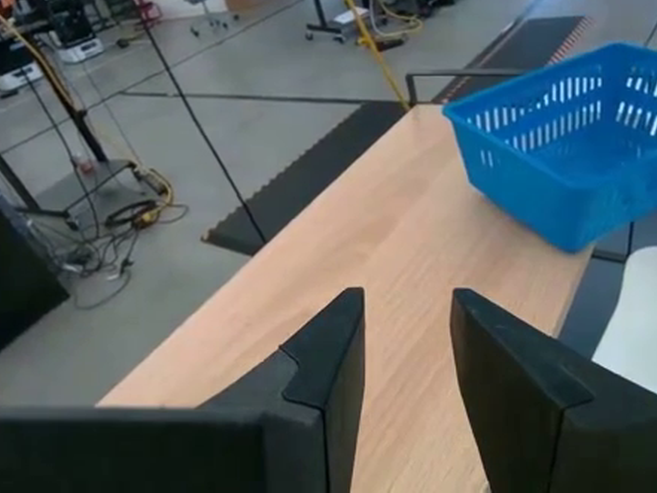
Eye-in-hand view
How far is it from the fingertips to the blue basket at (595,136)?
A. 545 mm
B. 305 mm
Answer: B
